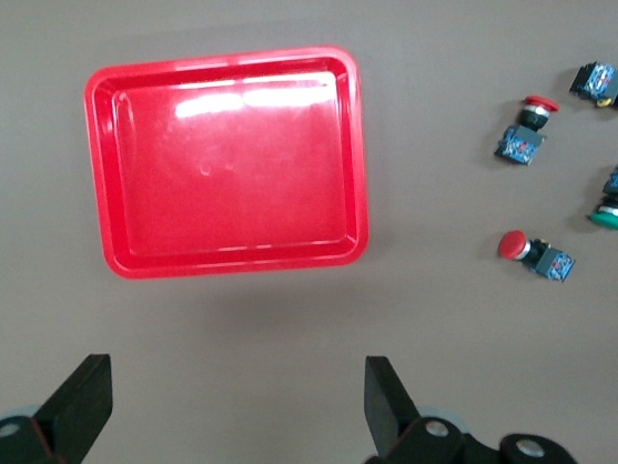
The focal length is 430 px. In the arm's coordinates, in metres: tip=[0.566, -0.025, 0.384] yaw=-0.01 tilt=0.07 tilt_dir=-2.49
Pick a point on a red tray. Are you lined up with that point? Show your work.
Red tray: pixel (226, 158)
Going straight down, the gripper lands at: (275, 210)
Error right in the image ≈ -0.062 m
Error up in the image ≈ 0.068 m
Image right, in the arm's axes = (cos(yaw), sin(yaw)) = (cos(-0.01), sin(-0.01)) = (1.000, -0.010)
Image up, in the arm's axes = (-sin(yaw), cos(yaw)) = (0.010, 1.000)
Move = error right * image right + error up * image up = -0.062 * (1.000, -0.010) + 0.068 * (0.010, 1.000) = (-0.061, 0.069) m
Goal = tip + move = (0.566, -0.025) + (-0.061, 0.069) = (0.505, 0.044) m
Distance to move = sqrt((-0.061)^2 + 0.069^2) = 0.092 m
Lined up (within 0.02 m)? 0.092 >= 0.02, so no
